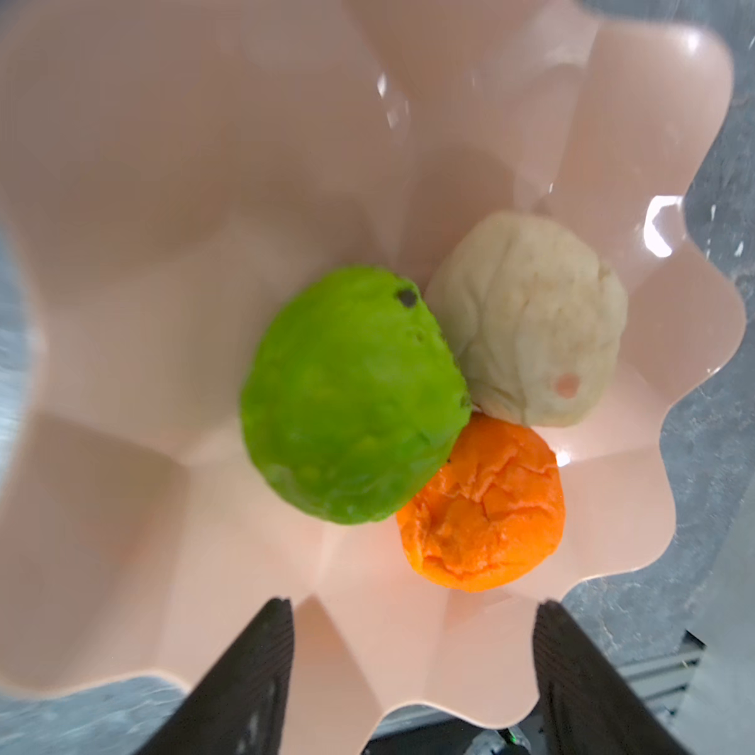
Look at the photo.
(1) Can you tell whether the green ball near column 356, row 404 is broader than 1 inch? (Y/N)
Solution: Y.
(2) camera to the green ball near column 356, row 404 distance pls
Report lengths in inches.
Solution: About 3.9 inches.
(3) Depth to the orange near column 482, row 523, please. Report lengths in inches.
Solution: About 5.5 inches.
